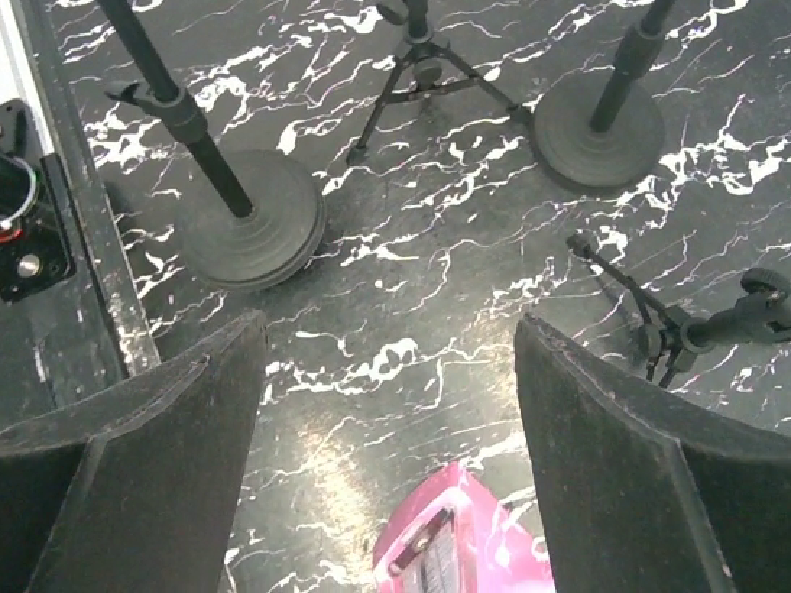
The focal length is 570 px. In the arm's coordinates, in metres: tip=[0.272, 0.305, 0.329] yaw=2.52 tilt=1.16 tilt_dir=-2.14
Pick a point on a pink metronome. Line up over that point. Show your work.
Pink metronome: at (449, 541)
Spot straight below the gripper: (435, 392)
Error right in the picture ≈ 0.010 m
Error up in the picture ≈ -0.090 m
Picture right, in the arm's axes = (cos(yaw), sin(yaw)) = (cos(2.52), sin(2.52)) = (-0.813, 0.582)
Picture up, in the arm's axes = (-sin(yaw), cos(yaw)) = (-0.582, -0.813)
Move = error right × picture right + error up × picture up = 0.010 × (-0.813, 0.582) + (-0.090) × (-0.582, -0.813) = (0.044, 0.079) m
New position = tip + move = (0.272, 0.305) + (0.044, 0.079) = (0.316, 0.384) m
Distance to move = √(0.044² + 0.079²) = 0.090 m
Lined up already (within 0.02 m)? 0.090 ≥ 0.02, so no
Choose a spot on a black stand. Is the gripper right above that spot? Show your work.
Black stand: at (597, 136)
Spot straight below the gripper: (435, 392)
Error right in the picture ≈ 0.139 m
Error up in the picture ≈ 0.201 m
Picture right, in the arm's axes = (cos(yaw), sin(yaw)) = (cos(2.52), sin(2.52)) = (-0.813, 0.582)
Picture up, in the arm's axes = (-sin(yaw), cos(yaw)) = (-0.582, -0.813)
Move = error right × picture right + error up × picture up = 0.139 × (-0.813, 0.582) + 0.201 × (-0.582, -0.813) = (-0.230, -0.083) m
New position = tip + move = (0.272, 0.305) + (-0.230, -0.083) = (0.042, 0.222) m
Distance to move = √((-0.230)² + (-0.083)²) = 0.245 m
Lined up (within 0.02 m)? 0.245 ≥ 0.02, so no
